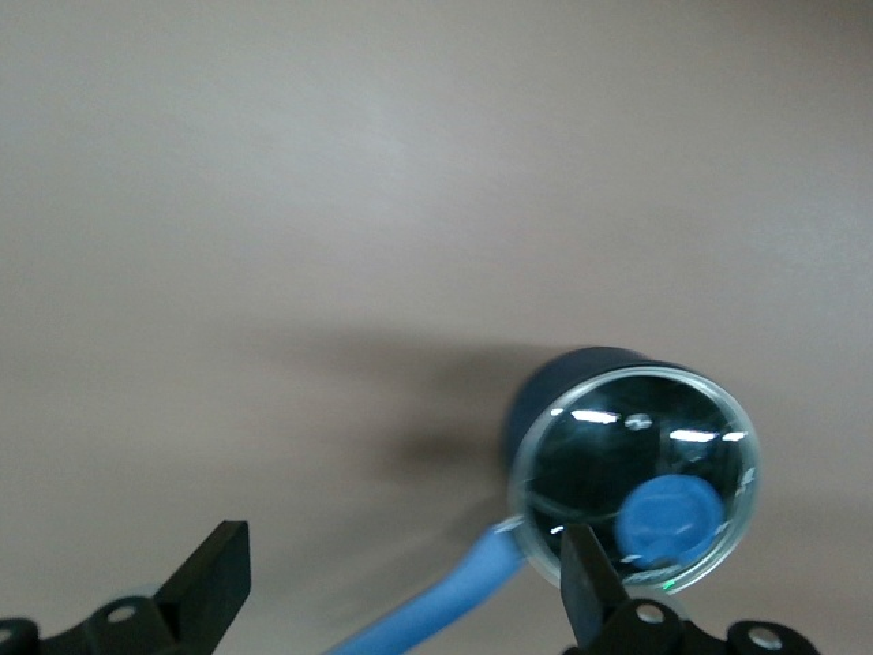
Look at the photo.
Question: I'm trying to aim at the handle at (437, 614) — tell me the sideways and up/down shift. Give it in m. Answer in JSON. Positive means right and up.
Answer: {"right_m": 0.008, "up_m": -0.148}

Question: Side of the lid at (633, 459) with respect to the end effector: left or right? Answer in JSON.
Answer: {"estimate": "right"}

Question: would 0.4 metres of forward travel leave the gripper short of the lid at (633, 459)
Answer in JSON.
Answer: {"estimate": false}

Question: How far must the jaws travel forward to reach the level of the handle at (437, 614)? Give it in m. Answer in JSON.
Answer: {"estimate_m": 0.185}

